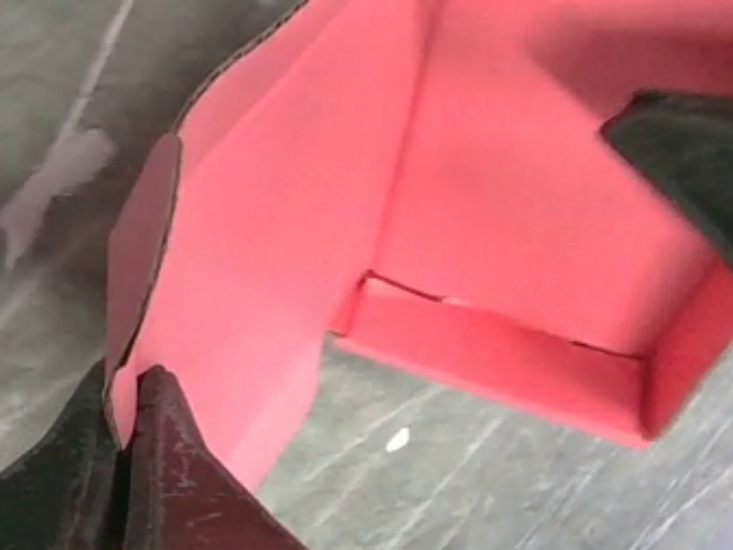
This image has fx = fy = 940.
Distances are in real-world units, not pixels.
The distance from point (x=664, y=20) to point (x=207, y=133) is 91 mm.
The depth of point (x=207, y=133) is 125 mm.
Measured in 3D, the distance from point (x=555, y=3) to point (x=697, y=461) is 443 mm.
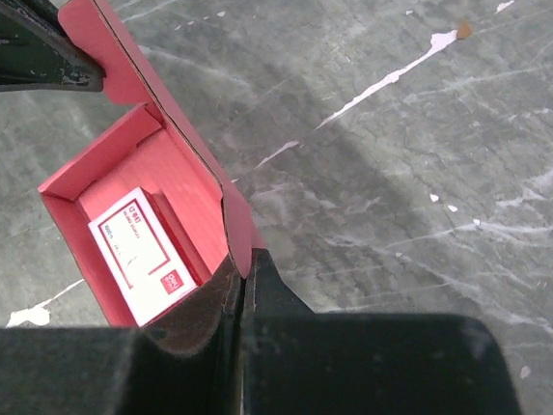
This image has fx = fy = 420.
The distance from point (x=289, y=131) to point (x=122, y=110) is 111 mm.
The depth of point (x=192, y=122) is 256 mm.
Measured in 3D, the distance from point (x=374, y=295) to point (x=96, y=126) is 201 mm.
